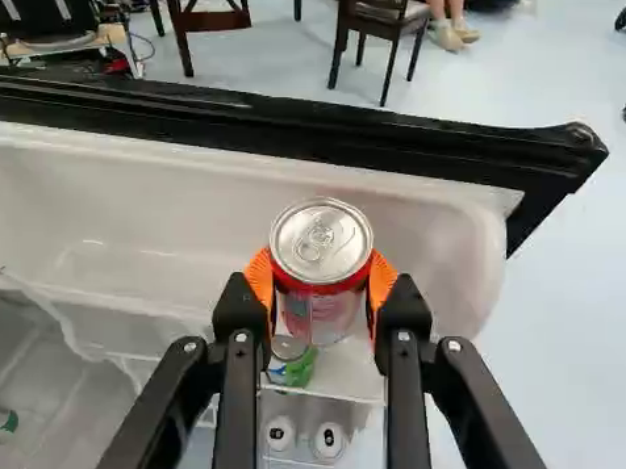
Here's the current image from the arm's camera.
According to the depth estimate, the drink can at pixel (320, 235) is 165 mm from the camera.
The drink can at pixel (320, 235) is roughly 48 mm across.
